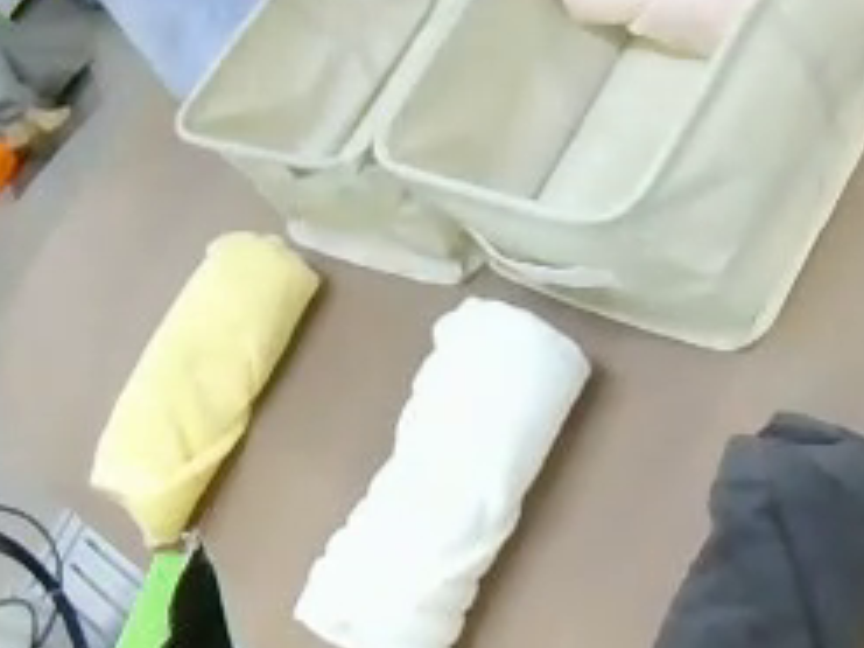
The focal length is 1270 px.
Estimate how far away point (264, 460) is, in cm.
84.6
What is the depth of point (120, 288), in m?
1.07
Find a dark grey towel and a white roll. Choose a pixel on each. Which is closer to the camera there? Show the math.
Dark grey towel: pixel (767, 628), depth ≈ 51.9 cm
White roll: pixel (400, 565), depth ≈ 64.2 cm
Depths: 51.9 < 64.2
Closer to the camera: dark grey towel
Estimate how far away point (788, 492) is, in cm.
53.7
